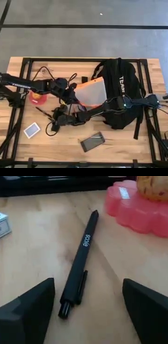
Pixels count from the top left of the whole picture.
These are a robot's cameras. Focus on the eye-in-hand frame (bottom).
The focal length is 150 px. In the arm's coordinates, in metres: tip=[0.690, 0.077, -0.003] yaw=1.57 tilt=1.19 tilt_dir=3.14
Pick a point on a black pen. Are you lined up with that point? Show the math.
Black pen: at (83, 252)
Going straight down, the gripper lands at: (89, 285)
Offset right in the picture ≈ -0.004 m
Offset up in the picture ≈ 0.030 m
Picture right, in the arm's axes = (cos(yaw), sin(yaw)) = (cos(1.57), sin(1.57)) = (0.001, 1.000)
Picture up, in the arm's axes = (-sin(yaw), cos(yaw)) = (-1.000, 0.001)
Move = offset right × picture right + offset up × picture up = -0.004 × (0.001, 1.000) + 0.030 × (-1.000, 0.001) = (-0.030, -0.004) m
Target = tip + move = (0.690, 0.077) + (-0.030, -0.004) = (0.660, 0.073) m
Length of the move = √((-0.030)² + (-0.004)²) = 0.030 m
Lined up (within 0.02 m)? 0.030 ≥ 0.02, so no
